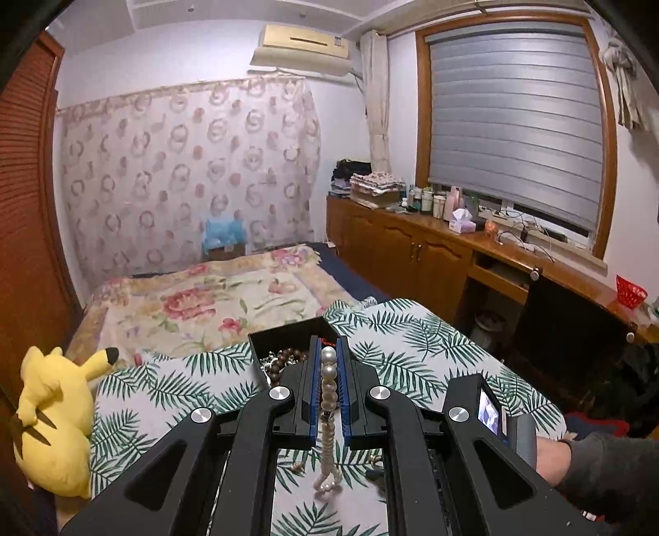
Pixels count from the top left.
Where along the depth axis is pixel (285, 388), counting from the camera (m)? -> Roughly 0.08 meters from the viewpoint.
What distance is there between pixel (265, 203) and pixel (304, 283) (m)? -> Roughly 1.13 meters.
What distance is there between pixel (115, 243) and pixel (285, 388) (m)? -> That's roughly 2.26 meters.
